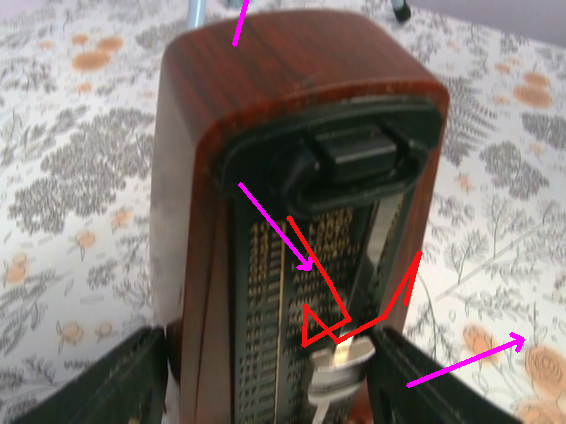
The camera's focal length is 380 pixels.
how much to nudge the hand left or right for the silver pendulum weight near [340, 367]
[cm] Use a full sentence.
Lining my fingers up with the silver pendulum weight near [340, 367] takes a sideways move of 1.6 cm right.

